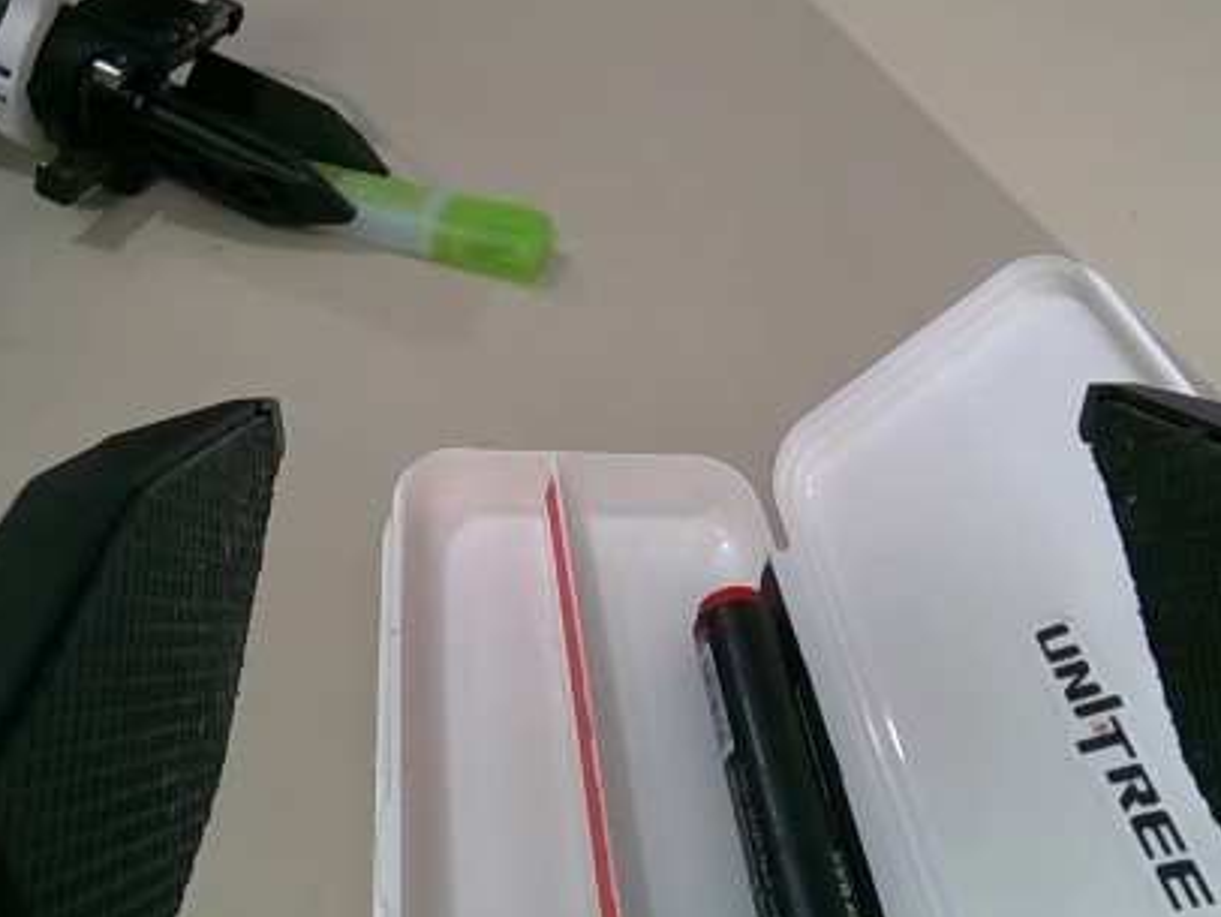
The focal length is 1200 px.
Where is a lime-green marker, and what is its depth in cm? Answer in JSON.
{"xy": [470, 233], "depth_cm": 38.0}
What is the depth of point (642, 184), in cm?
44.5
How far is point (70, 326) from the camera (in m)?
0.345
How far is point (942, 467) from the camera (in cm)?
25.9
